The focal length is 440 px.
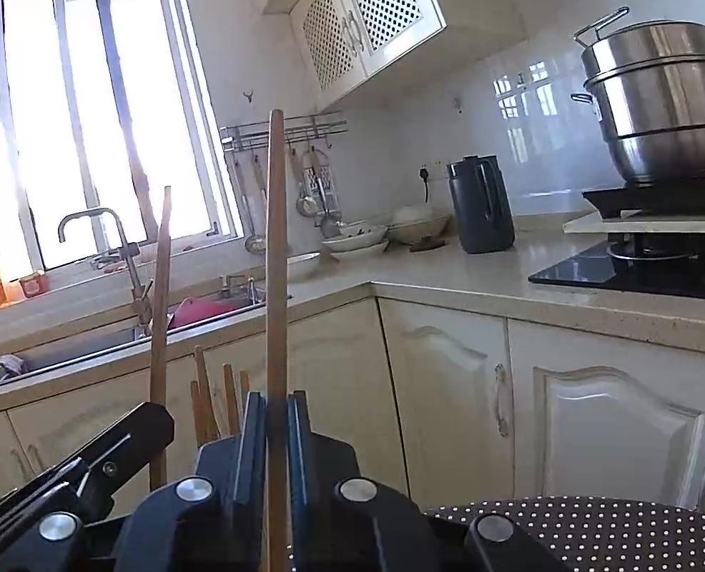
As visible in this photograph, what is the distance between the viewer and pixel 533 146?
47.12 inches

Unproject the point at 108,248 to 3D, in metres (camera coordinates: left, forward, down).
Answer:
(0.821, 1.322, -0.134)

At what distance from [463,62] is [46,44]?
1506 mm

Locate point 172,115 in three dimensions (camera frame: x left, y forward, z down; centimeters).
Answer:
(64.5, 144.2, -64.3)

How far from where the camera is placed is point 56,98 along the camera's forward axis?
122.8 cm

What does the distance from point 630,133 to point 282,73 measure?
1.301 metres

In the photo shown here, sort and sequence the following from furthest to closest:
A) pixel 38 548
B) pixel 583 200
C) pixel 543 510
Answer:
pixel 583 200, pixel 543 510, pixel 38 548

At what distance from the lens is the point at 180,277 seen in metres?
1.400

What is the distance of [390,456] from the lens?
111.0cm

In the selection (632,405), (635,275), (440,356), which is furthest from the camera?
(440,356)

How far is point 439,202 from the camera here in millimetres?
1661

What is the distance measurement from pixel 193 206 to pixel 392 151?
0.810 meters

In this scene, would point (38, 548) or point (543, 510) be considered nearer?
point (38, 548)

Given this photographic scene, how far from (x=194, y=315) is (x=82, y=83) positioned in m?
1.031

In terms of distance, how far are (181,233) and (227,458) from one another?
5.004 feet

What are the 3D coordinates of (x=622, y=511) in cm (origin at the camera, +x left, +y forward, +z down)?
(-23.9, 28.5, 18.5)

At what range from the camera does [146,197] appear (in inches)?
55.66

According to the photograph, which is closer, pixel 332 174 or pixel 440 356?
pixel 440 356

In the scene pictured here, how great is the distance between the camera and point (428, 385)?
3.118ft

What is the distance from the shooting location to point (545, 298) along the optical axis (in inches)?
24.41

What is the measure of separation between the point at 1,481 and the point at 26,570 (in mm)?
980

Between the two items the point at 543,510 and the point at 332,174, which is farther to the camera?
the point at 332,174

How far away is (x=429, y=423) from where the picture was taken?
99.0cm
